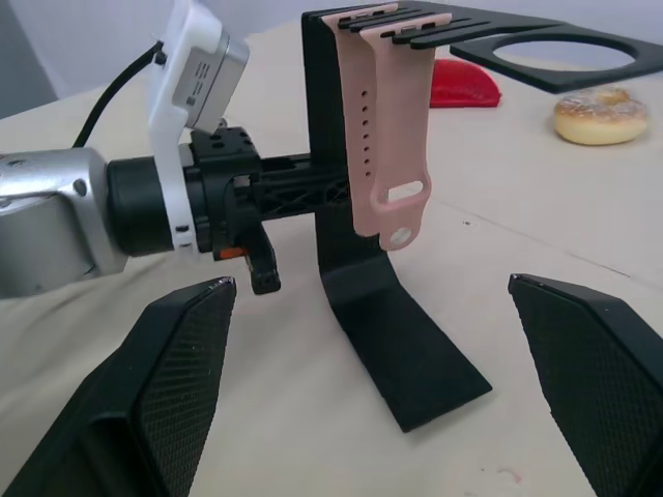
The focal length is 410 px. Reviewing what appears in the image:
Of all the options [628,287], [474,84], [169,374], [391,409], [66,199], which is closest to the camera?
[169,374]

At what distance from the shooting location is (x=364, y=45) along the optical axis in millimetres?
148

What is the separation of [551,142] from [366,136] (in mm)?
341

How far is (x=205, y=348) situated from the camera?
0.081 m

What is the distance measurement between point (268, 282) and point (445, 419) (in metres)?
0.118

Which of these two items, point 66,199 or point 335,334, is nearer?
point 66,199

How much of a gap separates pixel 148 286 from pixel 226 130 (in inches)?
5.68

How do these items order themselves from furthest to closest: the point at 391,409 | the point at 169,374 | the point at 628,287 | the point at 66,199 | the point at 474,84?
the point at 474,84
the point at 628,287
the point at 391,409
the point at 66,199
the point at 169,374

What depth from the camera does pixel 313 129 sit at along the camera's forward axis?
0.669 feet

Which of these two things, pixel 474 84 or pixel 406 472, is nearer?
pixel 406 472

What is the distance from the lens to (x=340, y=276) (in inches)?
10.77

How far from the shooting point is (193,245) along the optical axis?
0.638 feet

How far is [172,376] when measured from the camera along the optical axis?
6.6cm

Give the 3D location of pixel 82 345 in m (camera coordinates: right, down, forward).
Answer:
(-0.159, 0.061, 0.258)

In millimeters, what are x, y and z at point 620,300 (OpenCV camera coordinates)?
(52, 9, 73)

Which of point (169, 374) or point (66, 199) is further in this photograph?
point (66, 199)

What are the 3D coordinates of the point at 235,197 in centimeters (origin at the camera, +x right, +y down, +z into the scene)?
(-4.5, -2.4, 18.9)

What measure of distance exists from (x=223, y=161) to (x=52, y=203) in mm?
71

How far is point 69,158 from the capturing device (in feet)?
0.572

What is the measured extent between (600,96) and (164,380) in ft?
1.686

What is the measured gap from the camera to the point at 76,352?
25.5 centimetres

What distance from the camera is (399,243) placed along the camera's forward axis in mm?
229

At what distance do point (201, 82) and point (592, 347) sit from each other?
0.153 meters
